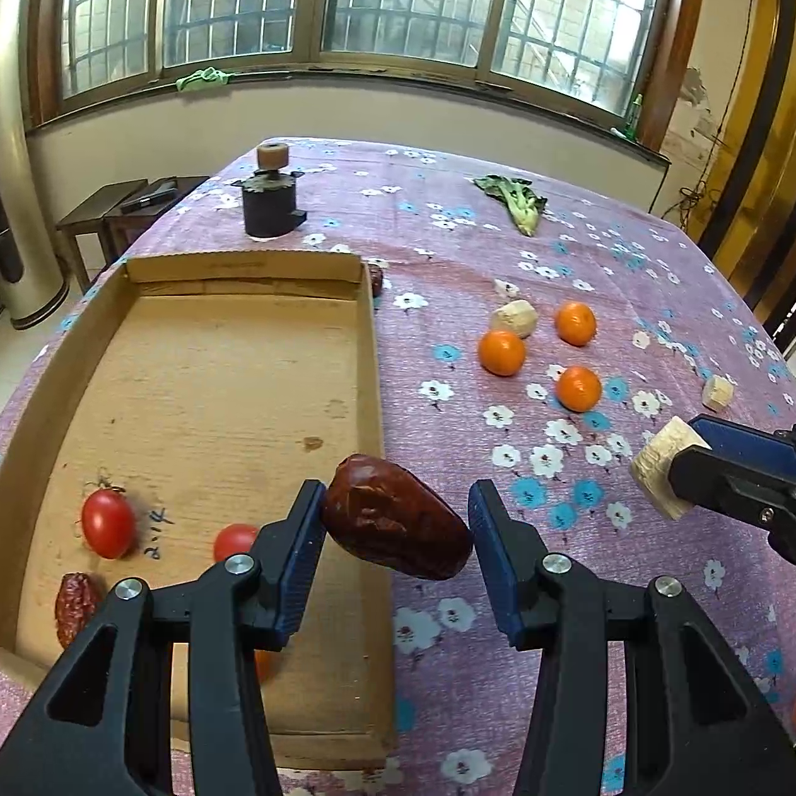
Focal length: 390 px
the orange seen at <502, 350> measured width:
33mm
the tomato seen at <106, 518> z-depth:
134mm
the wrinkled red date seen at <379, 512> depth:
101mm
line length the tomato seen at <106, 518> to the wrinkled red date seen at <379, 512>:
135mm
